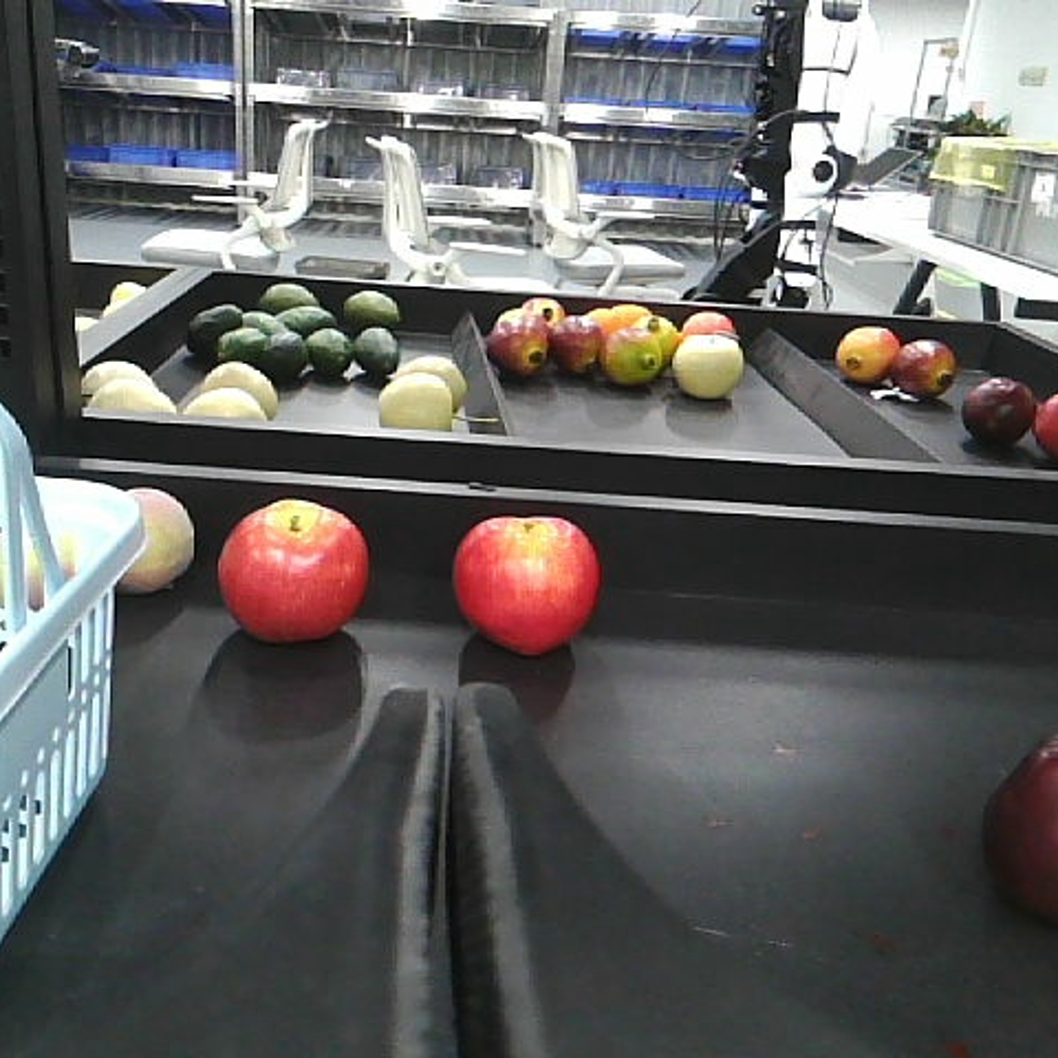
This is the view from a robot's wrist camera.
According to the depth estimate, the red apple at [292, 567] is 68.9 cm from the camera.
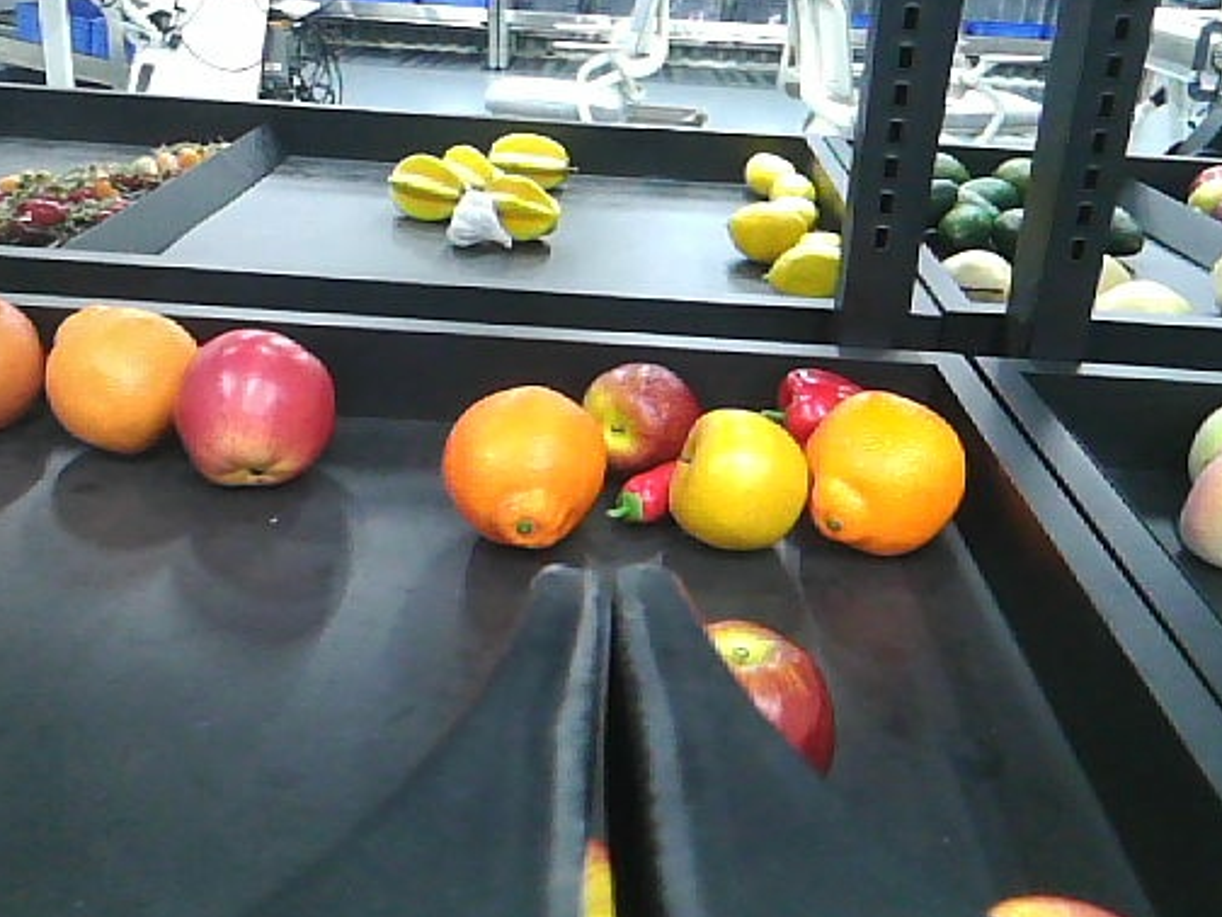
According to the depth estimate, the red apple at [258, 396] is 72.4 cm from the camera.
